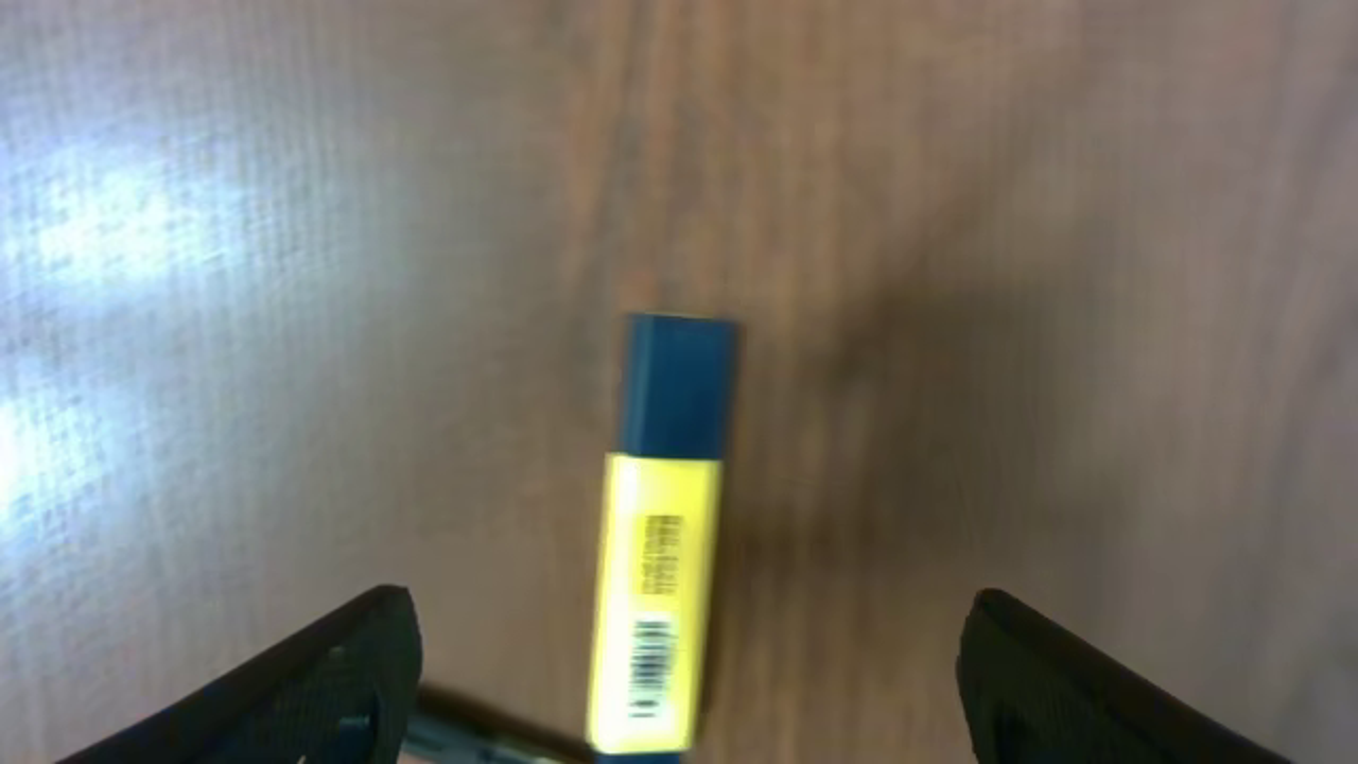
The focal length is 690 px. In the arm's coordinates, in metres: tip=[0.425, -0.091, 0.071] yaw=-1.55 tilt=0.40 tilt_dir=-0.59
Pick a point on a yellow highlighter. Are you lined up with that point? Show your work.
Yellow highlighter: at (660, 574)
Spot straight below the gripper: (612, 491)
Offset right in the image: about 0.011 m
Offset up in the image: about -0.020 m
Image right, in the arm's axes = (cos(yaw), sin(yaw)) = (cos(-1.55), sin(-1.55)) = (0.021, -1.000)
Image up, in the arm's axes = (-sin(yaw), cos(yaw)) = (1.000, 0.021)
Move = offset right * image right + offset up * image up = 0.011 * (0.021, -1.000) + (-0.020) * (1.000, 0.021) = (-0.020, -0.011) m
Goal = tip + move = (0.425, -0.091) + (-0.020, -0.011) = (0.405, -0.102) m
Length of the move = sqrt((-0.020)^2 + (-0.011)^2) = 0.023 m
Lined up (within 0.02 m)? 0.023 >= 0.02, so no
